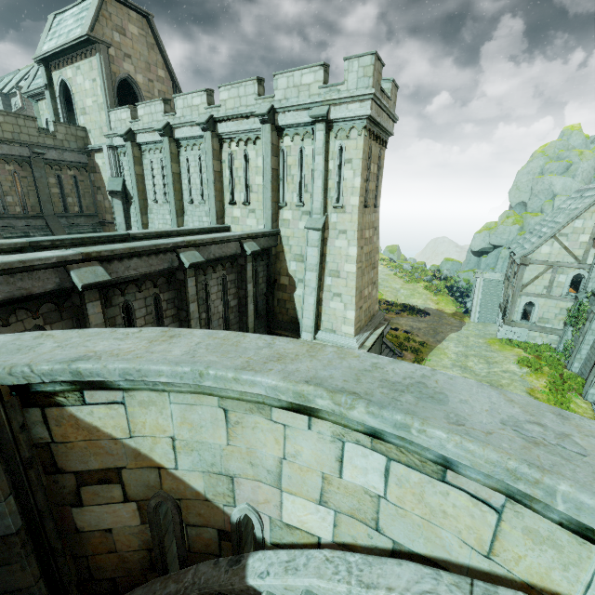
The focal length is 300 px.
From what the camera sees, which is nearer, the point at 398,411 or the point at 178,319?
the point at 398,411

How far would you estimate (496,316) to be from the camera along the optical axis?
103ft

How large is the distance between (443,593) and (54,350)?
3.63 meters

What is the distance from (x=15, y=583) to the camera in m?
2.80

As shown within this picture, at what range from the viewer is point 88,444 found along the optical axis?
9.68 ft

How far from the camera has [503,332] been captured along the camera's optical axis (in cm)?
2678

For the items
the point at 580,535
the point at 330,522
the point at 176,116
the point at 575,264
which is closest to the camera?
the point at 580,535

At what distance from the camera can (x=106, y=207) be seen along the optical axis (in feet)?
70.6

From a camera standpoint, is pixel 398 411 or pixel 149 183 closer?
pixel 398 411

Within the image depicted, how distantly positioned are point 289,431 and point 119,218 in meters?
22.3

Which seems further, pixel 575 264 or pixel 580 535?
pixel 575 264

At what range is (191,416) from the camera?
288 centimetres

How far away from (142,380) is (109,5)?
26.2 m

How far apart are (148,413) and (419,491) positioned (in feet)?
8.17

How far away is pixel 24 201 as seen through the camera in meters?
18.4

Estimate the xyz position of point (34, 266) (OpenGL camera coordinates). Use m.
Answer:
(-5.88, 0.70, -6.66)

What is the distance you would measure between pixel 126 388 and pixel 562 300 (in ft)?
105

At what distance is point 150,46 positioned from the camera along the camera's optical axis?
20.6 m

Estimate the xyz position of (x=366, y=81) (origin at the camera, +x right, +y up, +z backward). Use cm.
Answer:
(261, 816, -1123)

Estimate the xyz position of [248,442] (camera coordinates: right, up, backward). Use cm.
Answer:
(-47, -139, -285)

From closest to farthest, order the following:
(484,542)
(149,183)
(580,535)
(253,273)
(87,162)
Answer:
(580,535)
(484,542)
(253,273)
(149,183)
(87,162)

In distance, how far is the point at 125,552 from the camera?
3.44m

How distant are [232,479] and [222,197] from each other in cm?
1557
